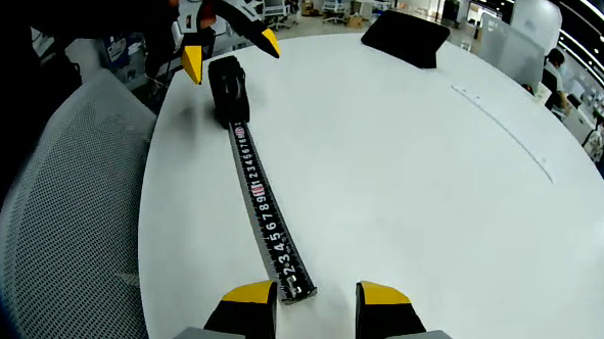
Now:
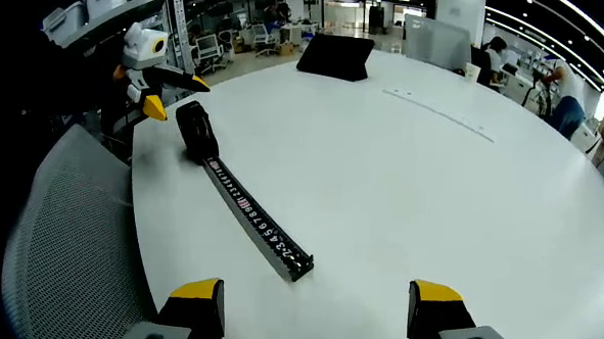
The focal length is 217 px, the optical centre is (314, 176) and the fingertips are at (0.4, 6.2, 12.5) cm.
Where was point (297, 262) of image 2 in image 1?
[297, 285]
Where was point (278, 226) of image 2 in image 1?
[288, 231]
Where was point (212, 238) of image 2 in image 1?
[213, 222]
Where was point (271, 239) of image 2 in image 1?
[276, 246]
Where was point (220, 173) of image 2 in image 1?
[243, 143]
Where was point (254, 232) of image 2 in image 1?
[259, 231]
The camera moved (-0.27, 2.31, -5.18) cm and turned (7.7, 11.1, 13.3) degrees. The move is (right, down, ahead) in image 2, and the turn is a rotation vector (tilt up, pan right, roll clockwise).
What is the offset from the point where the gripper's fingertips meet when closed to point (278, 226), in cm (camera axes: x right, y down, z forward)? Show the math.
In image 1: (288, 231)
Lens distortion: small
Without the rotation = (288, 231) rotated by (-7.7, -11.1, -13.3) degrees = (260, 276)
Shift in y = 276 − 226 = 50 px
Pixels from centre = 276 − 176 = 100 px
Depth = (focal length × move down − pixels from centre × move ahead) / shift = (217 × 2.31 − 100 × (-5.18)) / 50 = (501.27 − (-518)) / 50 = 1019.27 / 50 = 20.4 cm
Right of the camera ≈ -3.5 cm
Down from the camera ≈ 4.8 cm
From the fingertips = (right, down, depth) − fingertips = (-3.5, 4.8, 20.4) − (0.4, 6.2, 12.5) = (-3.9, -1.4, 7.9) cm
Would the fingertips close on that exact spot? no
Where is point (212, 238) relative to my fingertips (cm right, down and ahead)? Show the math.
In image 1: (213, 222)
Lens distortion: large, but it mostly cancels out here
Without the rotation = (213, 222) rotated by (-7.7, -11.1, -13.3) degrees = (170, 293)
Shift in y = 293 − 238 = 55 px
Pixels from centre = 293 − 176 = 117 px
Depth = (focal length × move down − pixels from centre × move ahead) / shift = (217 × 2.31 − 117 × (-5.18)) / 55 = (501.27 − (-606.06)) / 55 = 1107.33 / 55 = 20.1 cm
Right of the camera ≈ -10.6 cm
Down from the camera ≈ 6.5 cm
From the fingertips = (right, down, depth) − fingertips = (-10.6, 6.5, 20.1) − (0.4, 6.2, 12.5) = (-11.0, 0.3, 7.6) cm
Would the fingertips close on that exact spot? no
